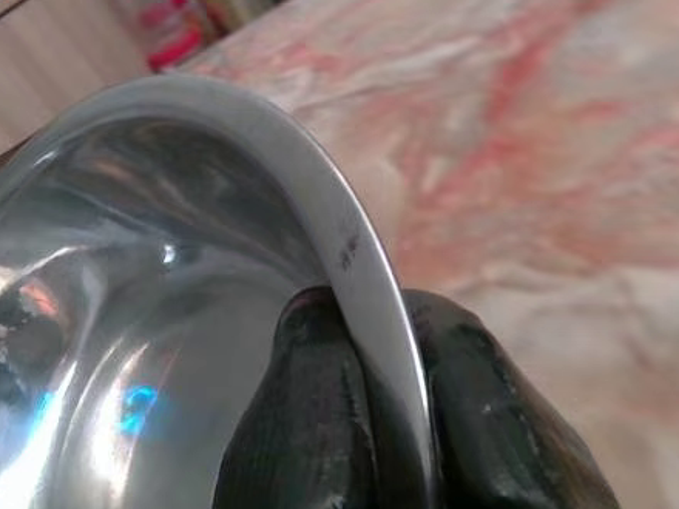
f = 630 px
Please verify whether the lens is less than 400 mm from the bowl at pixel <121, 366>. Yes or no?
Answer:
Yes.
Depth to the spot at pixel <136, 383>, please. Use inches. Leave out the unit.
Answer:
6.0
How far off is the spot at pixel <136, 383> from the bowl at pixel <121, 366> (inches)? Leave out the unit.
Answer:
0.3
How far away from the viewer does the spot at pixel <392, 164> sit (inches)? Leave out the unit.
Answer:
14.1
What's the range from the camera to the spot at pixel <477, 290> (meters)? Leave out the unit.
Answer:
0.251
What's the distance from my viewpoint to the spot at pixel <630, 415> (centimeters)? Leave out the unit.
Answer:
18.4
